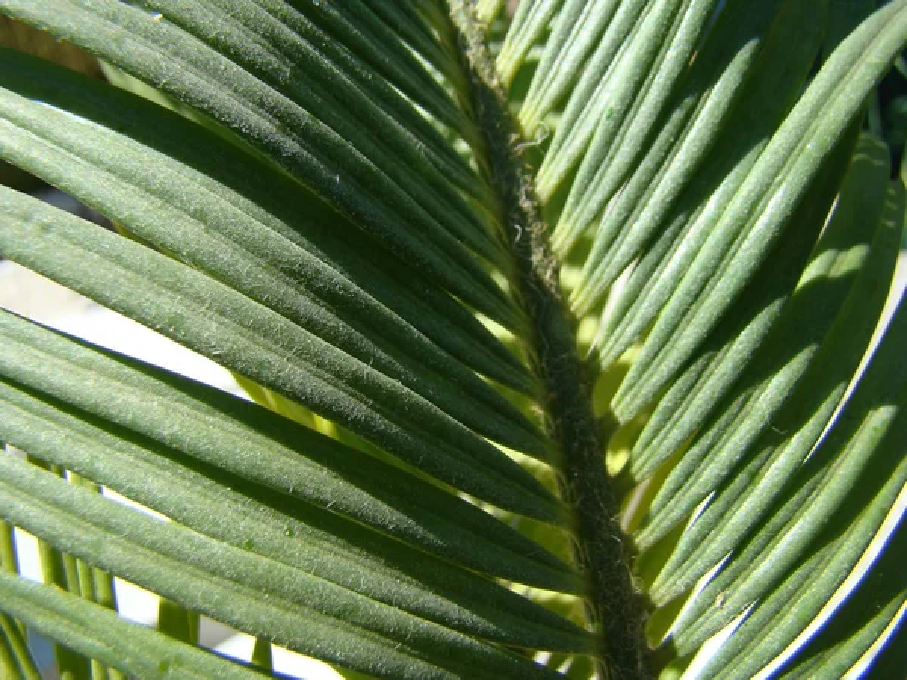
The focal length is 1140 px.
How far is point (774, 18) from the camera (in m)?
0.176
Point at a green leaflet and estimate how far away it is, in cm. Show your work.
Position in the image: (789, 383)
Edge pixels: (658, 600), (885, 151)
Size in the image = sqrt((885 - 658)^2 + (600 - 151)^2) = 503 px
True size ≈ 7.5 cm
Distance from the camera = focal length * true size / size in the image = 1140 * 7.5 / 503 = 17.0 cm
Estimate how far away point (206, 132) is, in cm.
15.0
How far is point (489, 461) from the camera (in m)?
0.162
